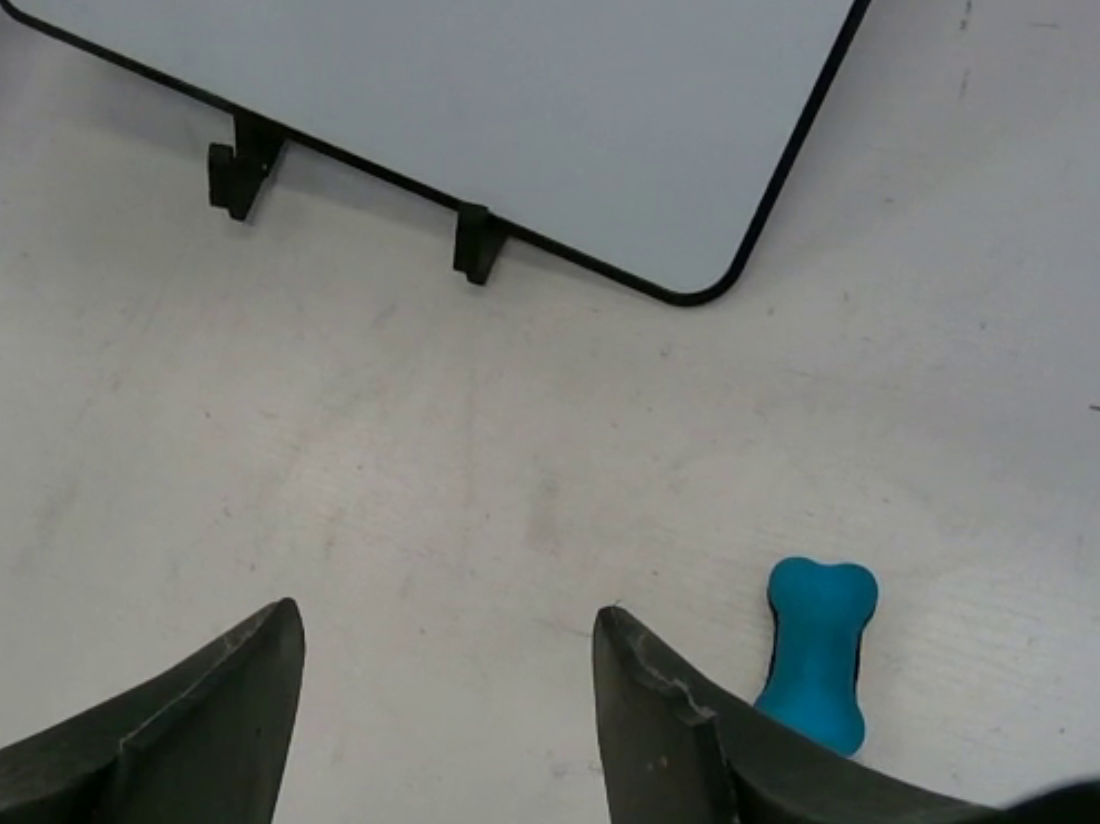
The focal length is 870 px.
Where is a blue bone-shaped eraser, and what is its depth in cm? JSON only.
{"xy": [821, 605], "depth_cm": 32.1}
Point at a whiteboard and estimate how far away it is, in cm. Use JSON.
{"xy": [623, 116], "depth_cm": 36.0}
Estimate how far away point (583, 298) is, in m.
0.406
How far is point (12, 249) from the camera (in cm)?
53.5
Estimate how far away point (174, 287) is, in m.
0.486
